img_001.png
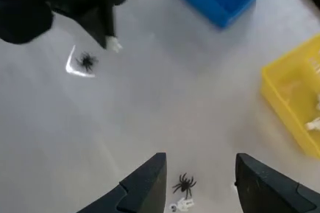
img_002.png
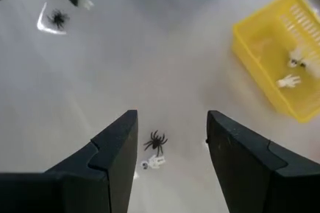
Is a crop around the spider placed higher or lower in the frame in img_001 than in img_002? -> Lower.
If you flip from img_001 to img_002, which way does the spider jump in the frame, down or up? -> Up.
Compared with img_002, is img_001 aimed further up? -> Yes.
